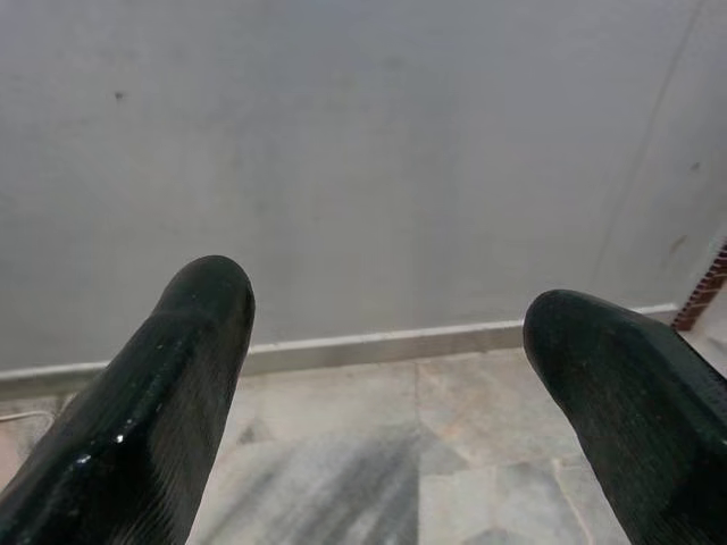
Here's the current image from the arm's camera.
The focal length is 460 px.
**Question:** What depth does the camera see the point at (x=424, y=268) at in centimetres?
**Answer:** 94.4 cm.

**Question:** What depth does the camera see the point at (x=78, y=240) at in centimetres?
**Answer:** 81.7 cm.

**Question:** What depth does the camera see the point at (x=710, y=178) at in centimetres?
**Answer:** 90.0 cm.

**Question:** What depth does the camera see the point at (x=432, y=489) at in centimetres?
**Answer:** 87.9 cm.

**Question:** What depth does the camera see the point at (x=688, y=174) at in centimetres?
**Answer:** 88.5 cm.

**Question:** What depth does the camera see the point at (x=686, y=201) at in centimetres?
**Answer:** 92.6 cm.

